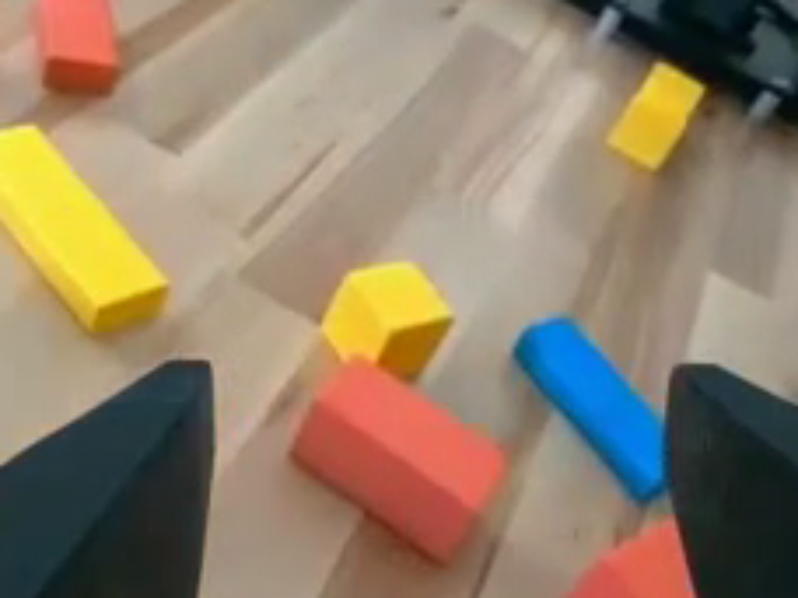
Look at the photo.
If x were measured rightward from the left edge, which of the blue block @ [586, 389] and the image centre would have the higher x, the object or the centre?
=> the object
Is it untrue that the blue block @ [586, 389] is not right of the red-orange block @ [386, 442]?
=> yes
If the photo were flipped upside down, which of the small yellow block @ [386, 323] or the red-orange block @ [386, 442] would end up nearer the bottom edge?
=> the small yellow block
